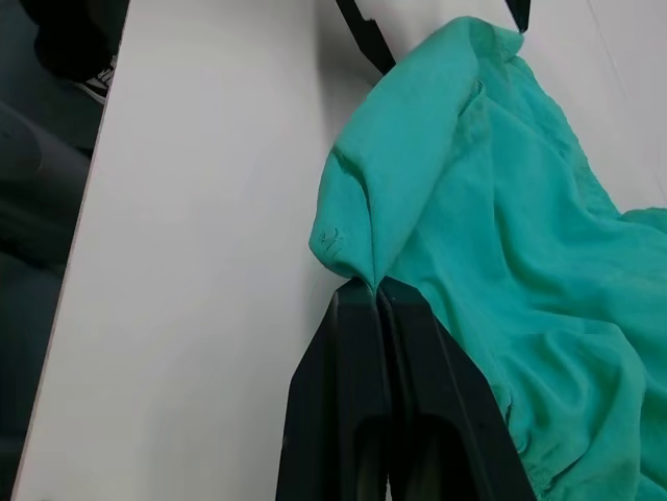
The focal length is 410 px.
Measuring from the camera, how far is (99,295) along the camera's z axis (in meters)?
0.172

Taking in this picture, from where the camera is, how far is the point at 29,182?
1.037ft

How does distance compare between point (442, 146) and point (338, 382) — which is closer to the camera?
point (338, 382)

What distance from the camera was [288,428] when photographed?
60mm

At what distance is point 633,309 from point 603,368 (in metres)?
0.039

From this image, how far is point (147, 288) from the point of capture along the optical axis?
0.586 ft

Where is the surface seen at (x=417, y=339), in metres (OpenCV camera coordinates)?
(0.015, 0.015, 0.069)

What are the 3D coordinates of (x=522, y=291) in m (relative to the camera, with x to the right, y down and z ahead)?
(0.074, 0.015, 0.155)

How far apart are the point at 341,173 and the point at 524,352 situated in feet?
0.282

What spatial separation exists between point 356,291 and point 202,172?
0.150 metres

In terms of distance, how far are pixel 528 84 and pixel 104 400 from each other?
0.246 metres

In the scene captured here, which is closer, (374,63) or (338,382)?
(338,382)

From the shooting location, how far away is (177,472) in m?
0.156

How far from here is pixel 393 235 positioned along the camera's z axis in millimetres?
103

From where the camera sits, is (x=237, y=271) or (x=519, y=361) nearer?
(x=519, y=361)

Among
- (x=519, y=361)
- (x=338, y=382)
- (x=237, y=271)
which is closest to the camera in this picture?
(x=338, y=382)

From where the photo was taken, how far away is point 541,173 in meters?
0.184

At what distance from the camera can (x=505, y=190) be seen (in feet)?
0.580

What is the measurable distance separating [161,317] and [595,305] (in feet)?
0.572

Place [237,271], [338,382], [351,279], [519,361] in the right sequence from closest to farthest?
[338,382]
[351,279]
[519,361]
[237,271]

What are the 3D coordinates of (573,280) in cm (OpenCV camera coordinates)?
(9.5, 1.1, 15.8)

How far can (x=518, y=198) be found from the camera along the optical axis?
6.88 inches
